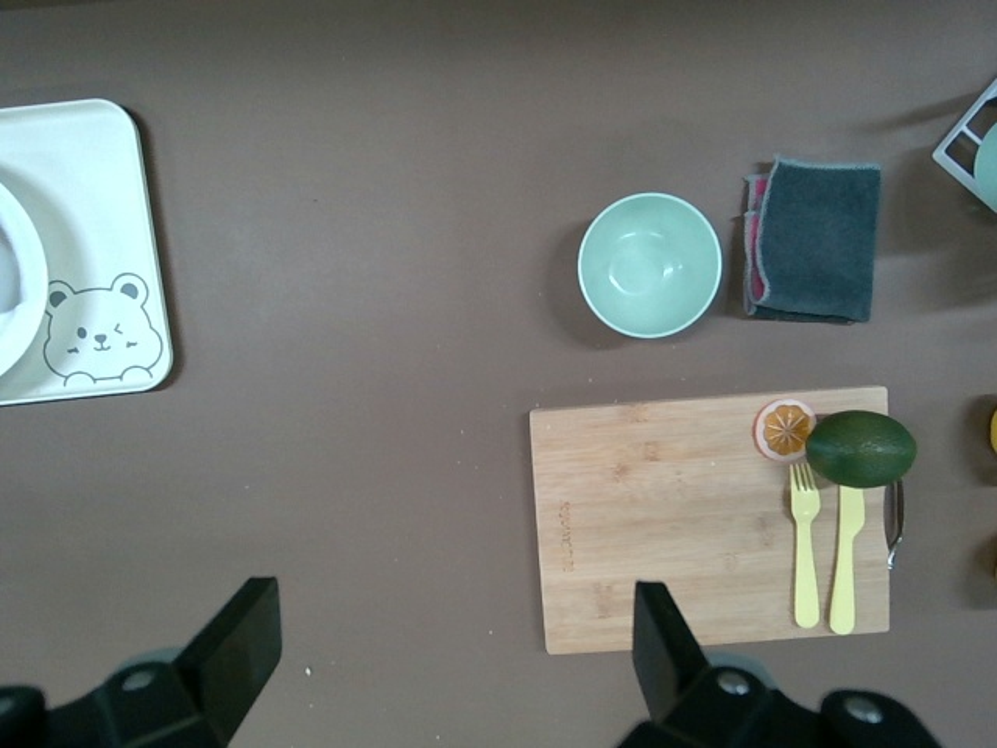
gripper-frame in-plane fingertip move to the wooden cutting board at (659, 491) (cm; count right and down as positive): [16.1, 9.3]
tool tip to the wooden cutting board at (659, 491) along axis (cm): 38.6
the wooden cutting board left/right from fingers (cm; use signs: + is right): 16.1
